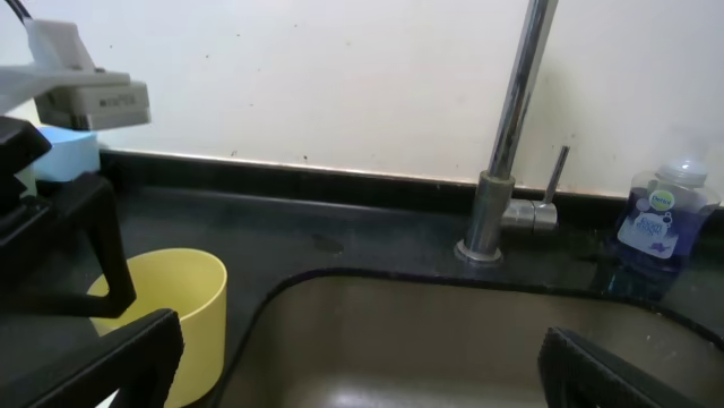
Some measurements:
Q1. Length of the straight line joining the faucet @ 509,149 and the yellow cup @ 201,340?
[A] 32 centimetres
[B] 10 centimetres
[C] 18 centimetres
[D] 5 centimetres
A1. A

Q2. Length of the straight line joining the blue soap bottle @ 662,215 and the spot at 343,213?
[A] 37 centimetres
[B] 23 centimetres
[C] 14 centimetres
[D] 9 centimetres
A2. A

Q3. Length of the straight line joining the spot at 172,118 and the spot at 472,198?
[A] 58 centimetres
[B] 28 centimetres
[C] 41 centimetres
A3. C

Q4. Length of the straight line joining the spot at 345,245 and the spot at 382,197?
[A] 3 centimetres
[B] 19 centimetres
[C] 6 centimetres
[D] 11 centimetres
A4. D

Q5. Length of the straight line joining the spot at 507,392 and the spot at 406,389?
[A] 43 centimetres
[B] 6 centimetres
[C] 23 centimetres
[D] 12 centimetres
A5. D

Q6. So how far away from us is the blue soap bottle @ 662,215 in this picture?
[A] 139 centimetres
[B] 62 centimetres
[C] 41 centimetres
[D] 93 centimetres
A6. C

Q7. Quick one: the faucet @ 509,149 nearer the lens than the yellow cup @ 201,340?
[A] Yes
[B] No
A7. B

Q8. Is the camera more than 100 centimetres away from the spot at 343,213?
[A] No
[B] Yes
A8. A

